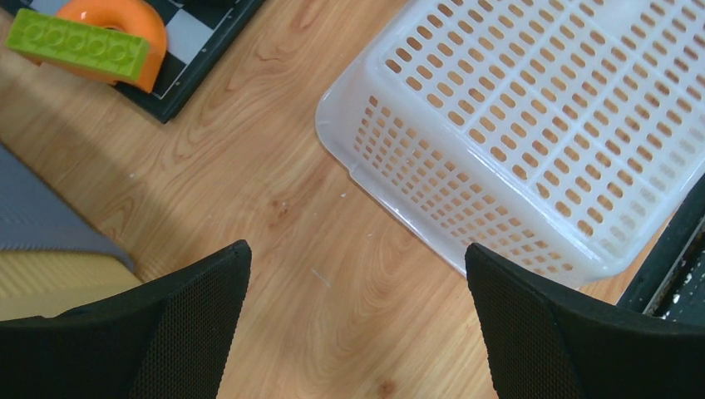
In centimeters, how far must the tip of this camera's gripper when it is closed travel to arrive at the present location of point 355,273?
15.4

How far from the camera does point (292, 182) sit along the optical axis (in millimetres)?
306

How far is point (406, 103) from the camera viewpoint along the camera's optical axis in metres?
0.207

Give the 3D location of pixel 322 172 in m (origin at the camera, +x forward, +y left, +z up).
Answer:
(0.307, 0.031, 0.026)

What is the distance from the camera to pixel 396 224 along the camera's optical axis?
0.302m

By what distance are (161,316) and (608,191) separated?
22.3 cm

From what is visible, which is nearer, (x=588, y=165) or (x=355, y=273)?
(x=588, y=165)

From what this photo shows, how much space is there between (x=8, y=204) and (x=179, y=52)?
0.168 m

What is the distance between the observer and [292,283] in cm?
29.8

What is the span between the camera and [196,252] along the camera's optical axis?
11.87 inches

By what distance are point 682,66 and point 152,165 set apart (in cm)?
38.6

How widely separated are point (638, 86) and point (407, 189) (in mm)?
155

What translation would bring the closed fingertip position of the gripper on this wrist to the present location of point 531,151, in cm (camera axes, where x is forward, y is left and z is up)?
(5.3, -9.9, 4.8)

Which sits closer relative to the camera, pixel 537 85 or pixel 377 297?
pixel 537 85

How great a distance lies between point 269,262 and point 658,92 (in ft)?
0.951

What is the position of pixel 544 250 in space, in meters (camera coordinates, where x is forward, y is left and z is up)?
(0.208, -0.108, -0.028)

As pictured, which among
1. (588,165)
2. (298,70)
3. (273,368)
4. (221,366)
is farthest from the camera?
(298,70)

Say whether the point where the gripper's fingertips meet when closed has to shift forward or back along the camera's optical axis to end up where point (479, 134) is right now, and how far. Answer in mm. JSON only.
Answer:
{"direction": "forward", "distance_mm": 54}

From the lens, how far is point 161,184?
30.7 cm

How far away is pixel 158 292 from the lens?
0.089m

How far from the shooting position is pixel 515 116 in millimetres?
205

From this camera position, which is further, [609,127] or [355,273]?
[355,273]

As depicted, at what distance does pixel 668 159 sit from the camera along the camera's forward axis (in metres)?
0.201

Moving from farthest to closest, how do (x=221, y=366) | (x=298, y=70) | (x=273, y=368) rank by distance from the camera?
(x=298, y=70) → (x=273, y=368) → (x=221, y=366)

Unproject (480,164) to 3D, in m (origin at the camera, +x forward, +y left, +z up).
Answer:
(0.203, -0.069, 0.022)

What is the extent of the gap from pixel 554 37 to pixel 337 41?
17.9cm

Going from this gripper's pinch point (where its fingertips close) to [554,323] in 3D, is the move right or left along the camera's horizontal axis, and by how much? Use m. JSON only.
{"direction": "right", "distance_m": 0.046}
